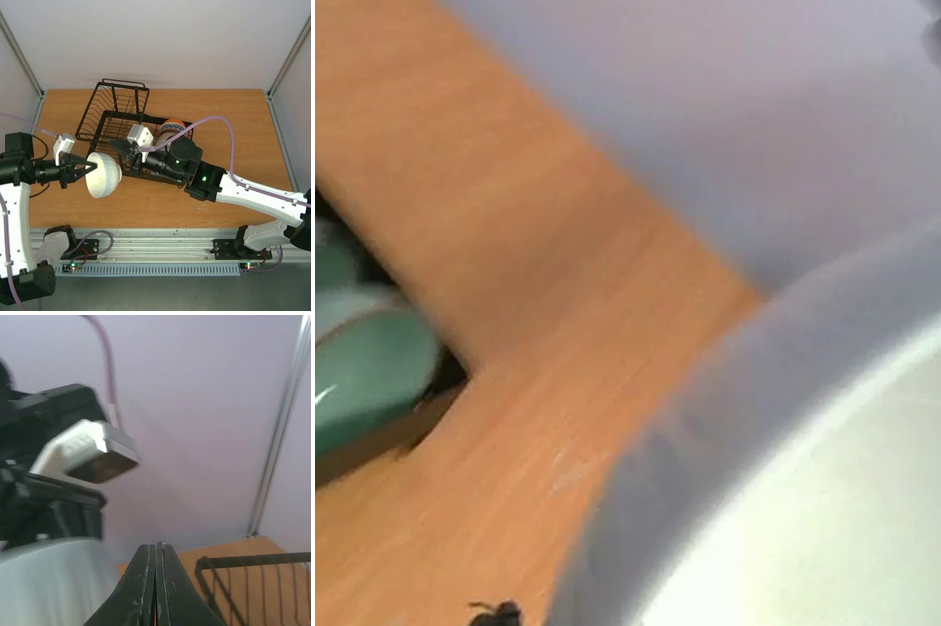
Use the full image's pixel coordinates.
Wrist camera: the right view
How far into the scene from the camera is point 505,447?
541 millimetres

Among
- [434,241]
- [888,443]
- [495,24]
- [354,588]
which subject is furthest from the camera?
[495,24]

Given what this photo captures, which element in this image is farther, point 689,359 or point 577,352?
point 689,359

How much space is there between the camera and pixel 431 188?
67.0 cm

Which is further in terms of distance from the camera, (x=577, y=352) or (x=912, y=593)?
(x=577, y=352)

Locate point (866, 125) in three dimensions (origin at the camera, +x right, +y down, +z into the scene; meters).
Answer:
(0.219, -0.172, 0.811)

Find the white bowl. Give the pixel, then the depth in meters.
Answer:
(939,565), 0.133 meters

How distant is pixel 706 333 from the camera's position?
76.3 cm

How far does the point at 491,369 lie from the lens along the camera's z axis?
579 mm

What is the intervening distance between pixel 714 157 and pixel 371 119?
0.355 metres

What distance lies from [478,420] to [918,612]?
43.4cm

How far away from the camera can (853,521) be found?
0.412 ft

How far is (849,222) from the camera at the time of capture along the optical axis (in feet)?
2.807

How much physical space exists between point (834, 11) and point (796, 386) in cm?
77.3

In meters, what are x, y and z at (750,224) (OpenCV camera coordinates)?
(0.125, -0.091, 0.892)

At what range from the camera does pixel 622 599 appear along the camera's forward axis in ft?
0.240

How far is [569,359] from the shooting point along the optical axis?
63.4 cm

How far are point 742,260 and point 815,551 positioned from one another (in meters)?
0.799
